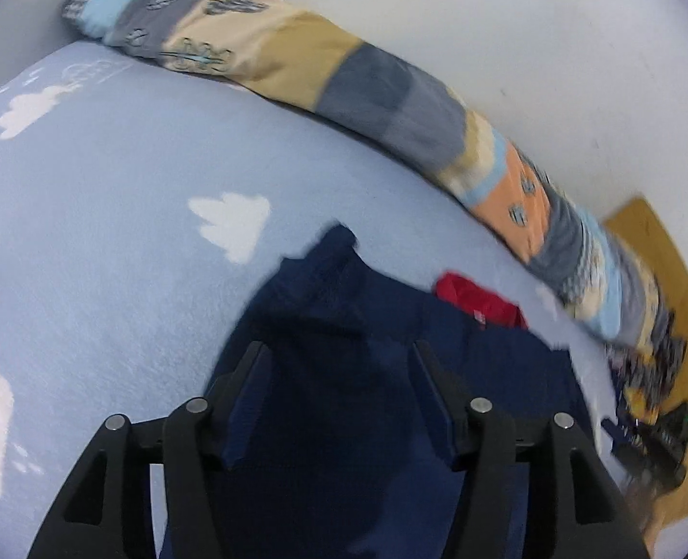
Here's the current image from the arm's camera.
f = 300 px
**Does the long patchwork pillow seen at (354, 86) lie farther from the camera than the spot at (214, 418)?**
yes

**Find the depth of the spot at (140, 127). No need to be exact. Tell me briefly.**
Looks like 0.25 m.

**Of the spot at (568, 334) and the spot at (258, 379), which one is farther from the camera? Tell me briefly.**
The spot at (568, 334), by depth.

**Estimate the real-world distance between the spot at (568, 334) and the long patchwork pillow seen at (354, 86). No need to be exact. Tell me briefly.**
Straight line: 0.60 m.

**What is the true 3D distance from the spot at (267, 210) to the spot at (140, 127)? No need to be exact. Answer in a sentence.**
That's roughly 0.20 m.

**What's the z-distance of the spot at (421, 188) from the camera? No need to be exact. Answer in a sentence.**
That's 0.44 m.

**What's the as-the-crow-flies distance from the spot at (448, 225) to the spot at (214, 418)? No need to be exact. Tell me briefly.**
roughly 0.42 m

